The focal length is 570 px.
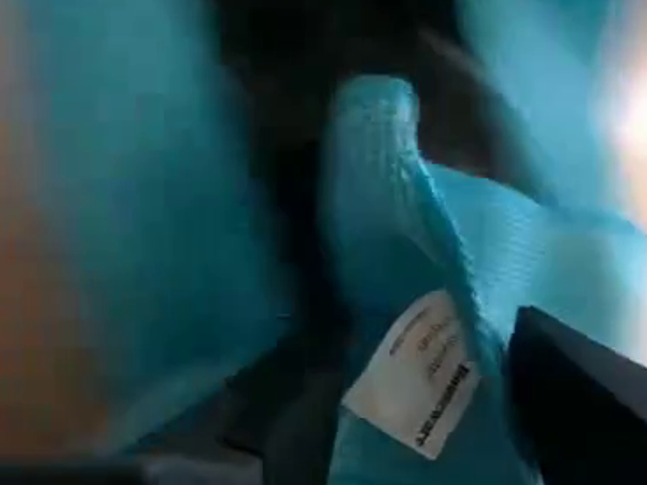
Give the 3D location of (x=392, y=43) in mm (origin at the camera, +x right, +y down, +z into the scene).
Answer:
(19, -53, 151)

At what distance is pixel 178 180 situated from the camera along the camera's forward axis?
4.74 inches

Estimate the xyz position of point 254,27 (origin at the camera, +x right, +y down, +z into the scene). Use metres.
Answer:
(-0.015, -0.049, 0.131)

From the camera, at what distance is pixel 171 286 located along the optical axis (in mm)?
119

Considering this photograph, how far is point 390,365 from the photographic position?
0.096 metres

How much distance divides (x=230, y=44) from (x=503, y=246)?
7.7 cm

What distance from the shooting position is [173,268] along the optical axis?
4.69 inches

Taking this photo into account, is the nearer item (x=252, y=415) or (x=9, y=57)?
(x=252, y=415)

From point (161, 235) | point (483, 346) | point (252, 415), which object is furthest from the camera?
point (161, 235)

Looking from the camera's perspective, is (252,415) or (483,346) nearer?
(252,415)

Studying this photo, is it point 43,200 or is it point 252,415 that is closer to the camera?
point 252,415

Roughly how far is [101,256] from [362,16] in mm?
87

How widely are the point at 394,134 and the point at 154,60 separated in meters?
0.053

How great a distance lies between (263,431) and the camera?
0.205ft

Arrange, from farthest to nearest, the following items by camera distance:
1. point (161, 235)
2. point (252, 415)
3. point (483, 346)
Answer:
point (161, 235)
point (483, 346)
point (252, 415)

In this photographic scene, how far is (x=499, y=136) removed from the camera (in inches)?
6.80

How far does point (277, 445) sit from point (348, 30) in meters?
0.112

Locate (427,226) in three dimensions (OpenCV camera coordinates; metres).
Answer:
(0.018, -0.003, 0.097)

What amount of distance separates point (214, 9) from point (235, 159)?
33 millimetres

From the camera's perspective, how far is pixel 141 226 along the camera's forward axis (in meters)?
0.117

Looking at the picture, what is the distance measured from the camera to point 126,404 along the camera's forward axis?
0.115m

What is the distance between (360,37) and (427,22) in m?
0.025

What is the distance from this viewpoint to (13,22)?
108 mm
